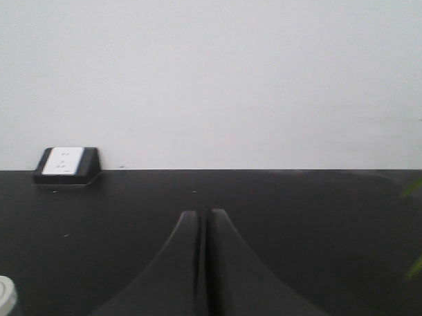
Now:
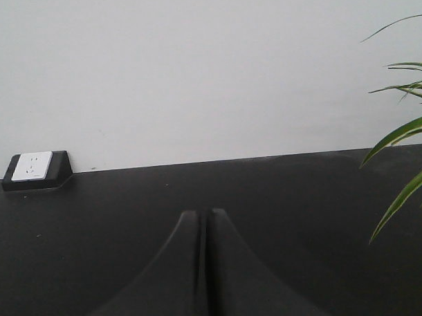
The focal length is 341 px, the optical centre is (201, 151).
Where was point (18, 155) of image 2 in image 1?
[50, 149]
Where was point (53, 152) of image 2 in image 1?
[85, 148]
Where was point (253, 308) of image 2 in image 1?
on the gripper
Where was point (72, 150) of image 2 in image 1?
[102, 147]
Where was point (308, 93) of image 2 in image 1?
[347, 108]
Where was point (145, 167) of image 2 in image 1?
[173, 170]
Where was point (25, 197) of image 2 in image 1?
[54, 191]
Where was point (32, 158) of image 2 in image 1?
[63, 152]
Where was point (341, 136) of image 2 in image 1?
[379, 154]
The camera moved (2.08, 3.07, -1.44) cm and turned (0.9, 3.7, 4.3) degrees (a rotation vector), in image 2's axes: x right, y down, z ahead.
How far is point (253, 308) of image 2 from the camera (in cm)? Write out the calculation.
In image 1: it moves with the camera, so can't triangulate
Estimated depth ≈ 6.7 cm
